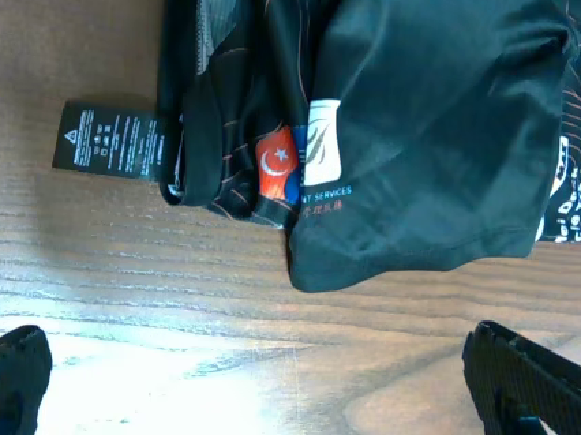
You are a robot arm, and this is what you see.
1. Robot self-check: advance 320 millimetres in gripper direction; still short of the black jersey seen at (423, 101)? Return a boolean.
False
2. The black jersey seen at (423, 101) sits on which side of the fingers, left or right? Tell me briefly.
It's right for the black jersey seen at (423, 101).
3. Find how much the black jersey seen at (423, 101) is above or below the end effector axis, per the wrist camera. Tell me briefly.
14 millimetres up relative to the gripper axis.
